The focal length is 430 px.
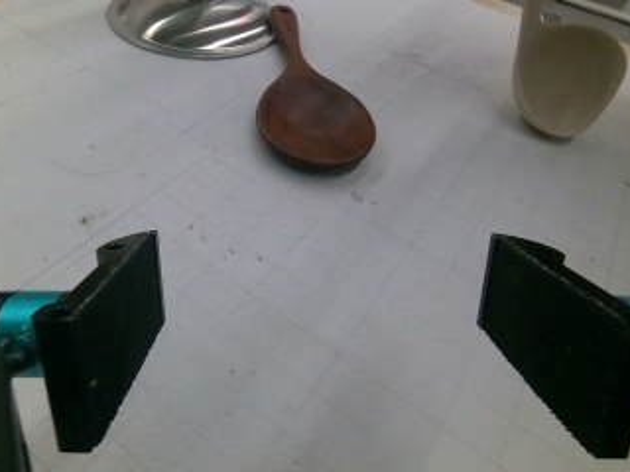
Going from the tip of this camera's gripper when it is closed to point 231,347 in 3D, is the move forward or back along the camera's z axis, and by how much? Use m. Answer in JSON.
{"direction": "forward", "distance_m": 0.062}

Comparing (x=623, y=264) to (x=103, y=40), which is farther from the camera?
(x=103, y=40)

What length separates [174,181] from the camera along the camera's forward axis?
9.07 inches

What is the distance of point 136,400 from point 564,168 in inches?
11.89

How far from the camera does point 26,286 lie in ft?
0.573

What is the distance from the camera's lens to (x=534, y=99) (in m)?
0.325

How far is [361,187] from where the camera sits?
256 mm

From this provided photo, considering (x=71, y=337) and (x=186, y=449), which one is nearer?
(x=71, y=337)

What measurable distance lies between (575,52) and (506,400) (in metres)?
0.259

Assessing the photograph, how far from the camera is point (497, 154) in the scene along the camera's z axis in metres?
0.303

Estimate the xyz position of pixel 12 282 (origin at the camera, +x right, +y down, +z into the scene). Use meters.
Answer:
(-0.131, 0.020, 0.174)

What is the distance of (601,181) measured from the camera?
304 millimetres

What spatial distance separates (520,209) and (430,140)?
0.243 ft

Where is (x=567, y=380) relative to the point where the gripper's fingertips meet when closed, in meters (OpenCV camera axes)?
(0.044, 0.018, -0.037)

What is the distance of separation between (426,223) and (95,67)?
248 millimetres

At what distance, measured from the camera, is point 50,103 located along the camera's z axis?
0.256 meters

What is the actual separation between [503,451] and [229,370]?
0.363 feet

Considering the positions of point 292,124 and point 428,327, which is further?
point 292,124

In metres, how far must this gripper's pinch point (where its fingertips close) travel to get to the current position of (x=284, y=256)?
0.099

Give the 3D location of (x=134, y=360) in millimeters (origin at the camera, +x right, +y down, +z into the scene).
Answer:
(-36, 25, 83)

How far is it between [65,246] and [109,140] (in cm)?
8.1

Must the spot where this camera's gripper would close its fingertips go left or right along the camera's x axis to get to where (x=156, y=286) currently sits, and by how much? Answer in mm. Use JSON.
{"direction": "left", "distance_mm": 36}

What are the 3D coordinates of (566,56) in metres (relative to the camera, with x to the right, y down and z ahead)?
(0.177, -0.128, 0.316)

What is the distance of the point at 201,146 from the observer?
0.254 meters

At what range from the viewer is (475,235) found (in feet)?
0.810

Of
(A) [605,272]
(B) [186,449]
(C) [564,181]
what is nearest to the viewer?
(B) [186,449]

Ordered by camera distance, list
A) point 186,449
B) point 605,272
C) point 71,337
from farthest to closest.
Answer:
point 605,272 > point 186,449 > point 71,337
